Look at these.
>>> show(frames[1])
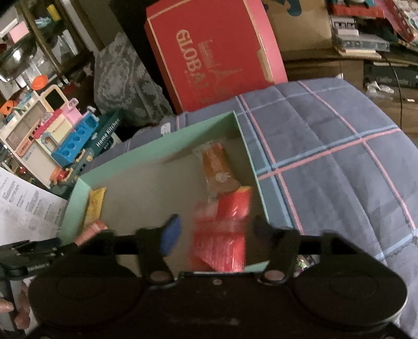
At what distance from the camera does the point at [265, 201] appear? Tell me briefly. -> Roughly 250 millimeters.
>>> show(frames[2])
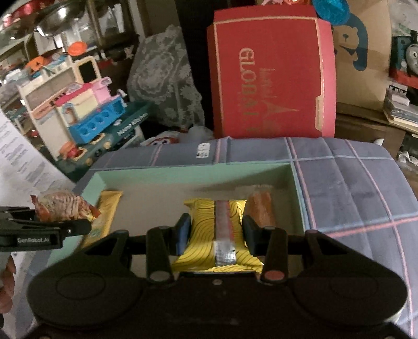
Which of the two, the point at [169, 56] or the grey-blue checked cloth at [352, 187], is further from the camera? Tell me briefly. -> It would be the point at [169, 56].
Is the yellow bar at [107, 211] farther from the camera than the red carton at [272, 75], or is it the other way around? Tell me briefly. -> The red carton is further away.
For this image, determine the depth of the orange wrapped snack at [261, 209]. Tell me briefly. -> Looks like 260 millimeters.
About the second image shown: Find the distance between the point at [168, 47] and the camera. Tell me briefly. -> I'd estimate 811 millimeters.
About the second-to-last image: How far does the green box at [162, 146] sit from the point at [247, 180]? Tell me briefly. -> About 168 millimeters apart.
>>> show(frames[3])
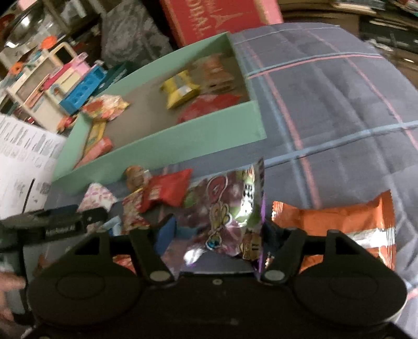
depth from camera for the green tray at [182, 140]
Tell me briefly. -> Roughly 211 millimeters from the viewpoint.
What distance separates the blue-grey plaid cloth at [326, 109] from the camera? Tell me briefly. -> 202 millimeters or so.
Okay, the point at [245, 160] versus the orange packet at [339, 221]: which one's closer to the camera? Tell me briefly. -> I'd say the orange packet at [339, 221].
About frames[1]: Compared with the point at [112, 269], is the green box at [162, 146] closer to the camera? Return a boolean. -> False
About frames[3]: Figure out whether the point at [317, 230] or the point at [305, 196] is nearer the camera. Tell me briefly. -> The point at [317, 230] is the nearer one.
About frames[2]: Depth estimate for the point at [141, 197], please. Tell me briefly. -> About 349 millimeters.
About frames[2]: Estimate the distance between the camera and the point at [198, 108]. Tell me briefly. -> Roughly 833 millimeters.
